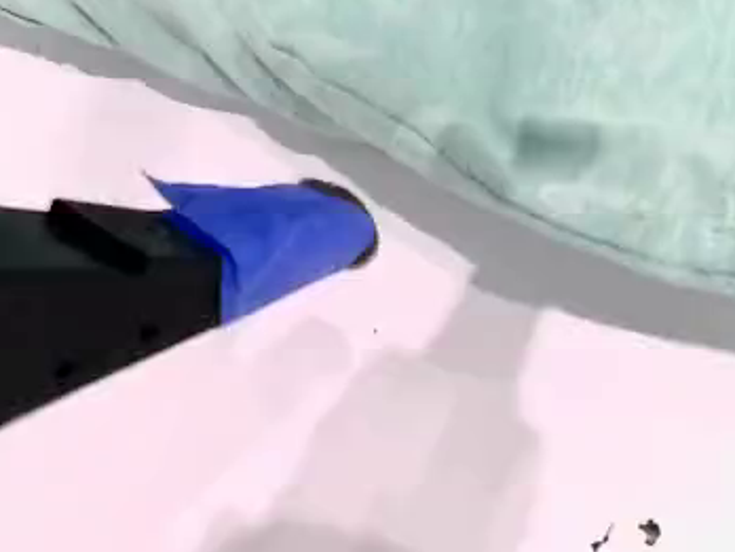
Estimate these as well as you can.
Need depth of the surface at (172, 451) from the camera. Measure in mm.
177 millimetres.
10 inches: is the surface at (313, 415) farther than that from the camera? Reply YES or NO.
NO.
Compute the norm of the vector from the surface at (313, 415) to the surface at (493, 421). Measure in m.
0.035 metres.
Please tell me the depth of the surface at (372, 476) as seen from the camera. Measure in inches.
6.0 inches.
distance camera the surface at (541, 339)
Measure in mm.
145 millimetres.
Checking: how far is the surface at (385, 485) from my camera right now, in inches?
5.9 inches.
